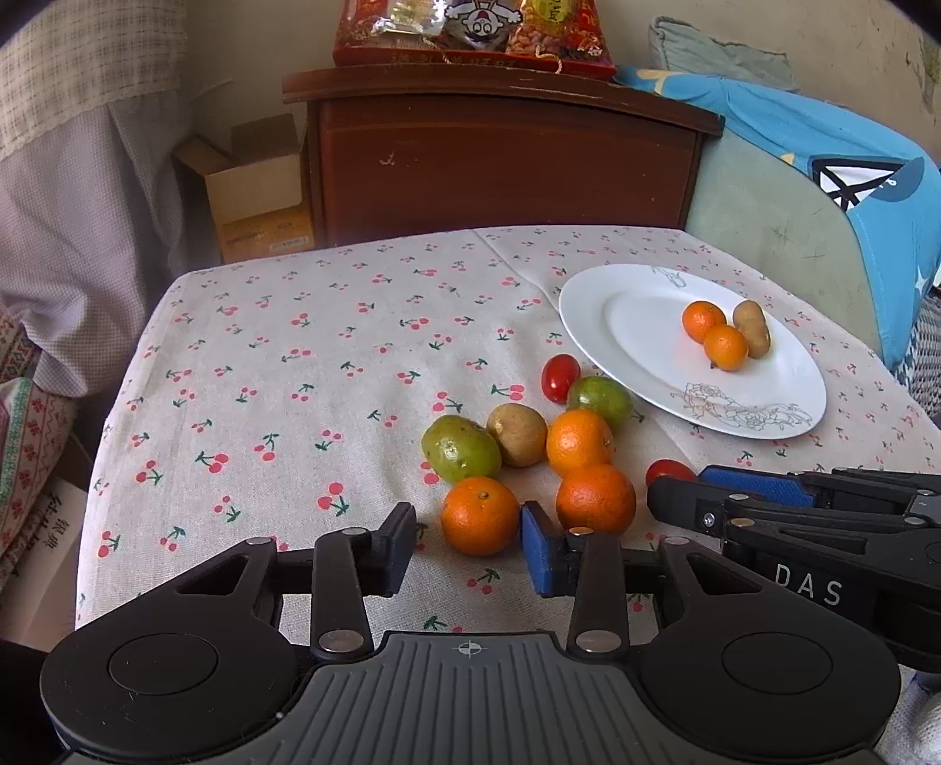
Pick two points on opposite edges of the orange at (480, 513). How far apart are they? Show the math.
Physical span ≈ 2.8 cm
Edge pixels: (480, 477), (480, 555)
Span in pixels = 555 - 477 = 78 px
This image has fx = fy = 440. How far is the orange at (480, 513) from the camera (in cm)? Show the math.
Distance from the camera = focal length × physical span / span in pixels = 440 × 2.8 / 78 = 15.8 cm
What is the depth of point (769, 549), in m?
0.087
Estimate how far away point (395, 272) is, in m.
0.332
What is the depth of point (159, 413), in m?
0.201
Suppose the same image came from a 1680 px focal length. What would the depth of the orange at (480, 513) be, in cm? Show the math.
Distance from the camera = focal length × physical span / span in pixels = 1680 × 2.8 / 78 = 60.3 cm
